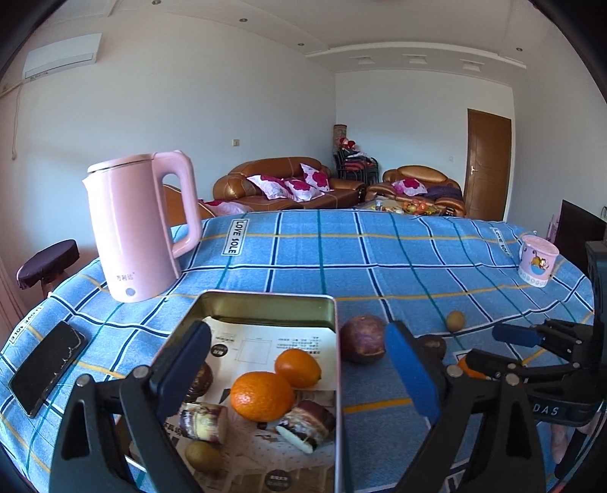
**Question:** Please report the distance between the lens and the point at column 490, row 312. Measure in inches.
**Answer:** Depth: 9.6 in.

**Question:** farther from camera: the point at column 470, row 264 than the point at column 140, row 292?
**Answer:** Yes

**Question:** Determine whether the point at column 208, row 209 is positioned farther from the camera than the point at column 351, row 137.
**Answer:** No

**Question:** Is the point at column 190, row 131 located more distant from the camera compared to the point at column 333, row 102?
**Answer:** No

